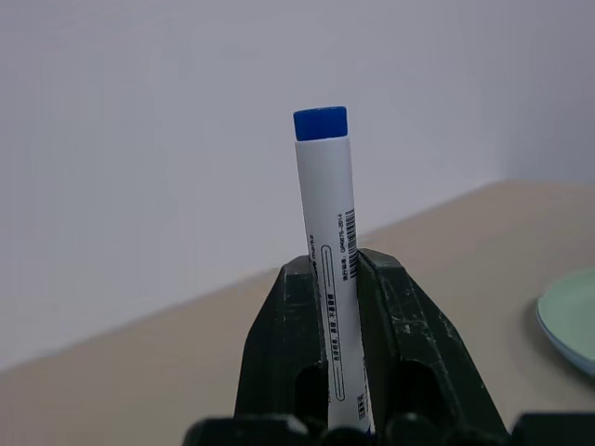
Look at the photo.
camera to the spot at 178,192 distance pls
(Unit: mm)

533 mm.

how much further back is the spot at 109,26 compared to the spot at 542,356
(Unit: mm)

134 mm.

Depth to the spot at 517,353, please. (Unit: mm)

323 mm.

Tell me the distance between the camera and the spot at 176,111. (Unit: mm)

505 mm.

